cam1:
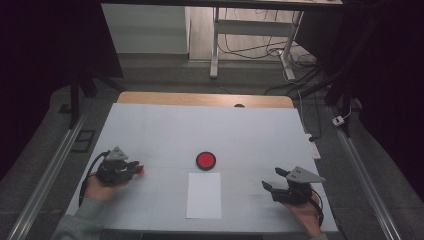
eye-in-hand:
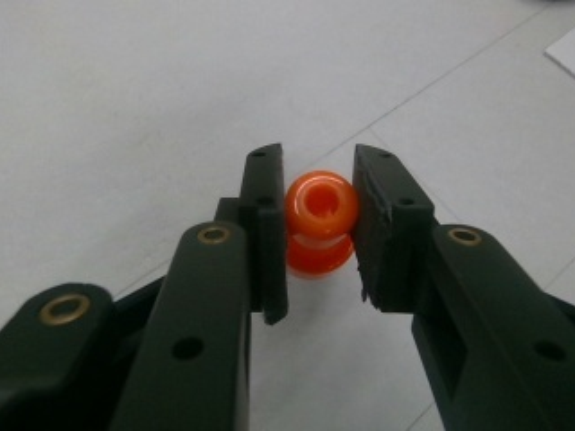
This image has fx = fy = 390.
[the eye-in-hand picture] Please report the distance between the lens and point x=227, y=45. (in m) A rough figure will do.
0.17 m.
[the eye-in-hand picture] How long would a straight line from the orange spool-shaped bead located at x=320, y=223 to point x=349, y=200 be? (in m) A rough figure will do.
0.01 m.
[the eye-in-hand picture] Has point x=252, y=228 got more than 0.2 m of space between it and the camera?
No.
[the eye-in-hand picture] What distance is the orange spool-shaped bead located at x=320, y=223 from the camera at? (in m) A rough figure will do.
0.10 m.
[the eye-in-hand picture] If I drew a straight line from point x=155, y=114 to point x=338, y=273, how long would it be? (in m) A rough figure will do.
0.10 m.
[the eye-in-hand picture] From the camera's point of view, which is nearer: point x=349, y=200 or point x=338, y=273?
Point x=349, y=200.
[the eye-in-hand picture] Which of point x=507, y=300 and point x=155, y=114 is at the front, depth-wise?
Point x=507, y=300.
